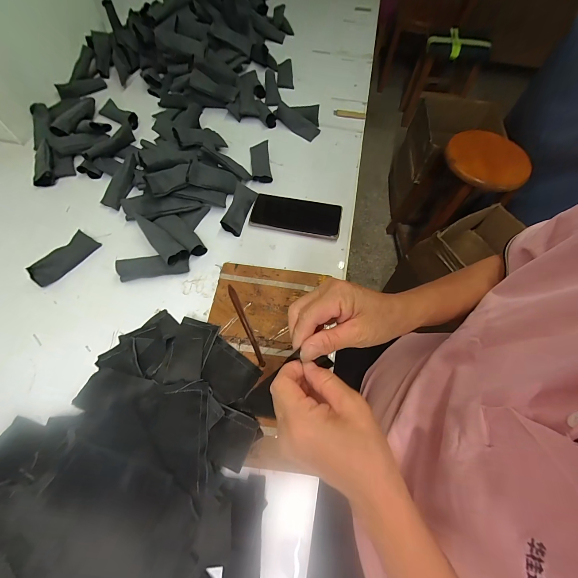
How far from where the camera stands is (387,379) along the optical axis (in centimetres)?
38.2

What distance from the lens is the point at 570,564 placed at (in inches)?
5.52

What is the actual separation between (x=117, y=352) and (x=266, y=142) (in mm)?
485

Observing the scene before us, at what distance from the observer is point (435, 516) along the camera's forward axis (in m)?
0.215

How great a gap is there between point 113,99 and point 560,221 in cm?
84.1

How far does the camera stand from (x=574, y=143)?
76.9 centimetres

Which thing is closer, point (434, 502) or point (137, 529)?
point (434, 502)

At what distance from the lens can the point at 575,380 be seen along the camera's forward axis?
171 millimetres

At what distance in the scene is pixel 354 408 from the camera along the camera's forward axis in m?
0.199

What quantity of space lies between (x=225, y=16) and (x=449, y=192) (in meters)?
1.024

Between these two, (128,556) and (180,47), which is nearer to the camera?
(128,556)

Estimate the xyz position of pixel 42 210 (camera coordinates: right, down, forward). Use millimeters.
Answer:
(-451, -144, 505)

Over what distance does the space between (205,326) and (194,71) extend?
57.2cm

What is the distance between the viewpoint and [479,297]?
11.28 inches

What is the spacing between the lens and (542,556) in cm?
14.7

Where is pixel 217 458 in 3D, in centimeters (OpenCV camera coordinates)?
(-8.0, 18.9, 30.7)

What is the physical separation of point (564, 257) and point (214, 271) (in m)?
0.413

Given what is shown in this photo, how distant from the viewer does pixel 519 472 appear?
180 millimetres

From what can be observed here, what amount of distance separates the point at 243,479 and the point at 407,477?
0.181 metres

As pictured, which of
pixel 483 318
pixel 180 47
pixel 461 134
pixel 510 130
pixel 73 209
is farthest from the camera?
pixel 510 130

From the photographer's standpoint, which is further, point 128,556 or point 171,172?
point 171,172

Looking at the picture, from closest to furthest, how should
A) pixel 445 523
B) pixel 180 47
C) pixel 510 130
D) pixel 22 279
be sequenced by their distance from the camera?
1. pixel 445 523
2. pixel 22 279
3. pixel 180 47
4. pixel 510 130

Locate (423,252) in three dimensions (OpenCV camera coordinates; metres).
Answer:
(0.442, -0.120, 0.908)
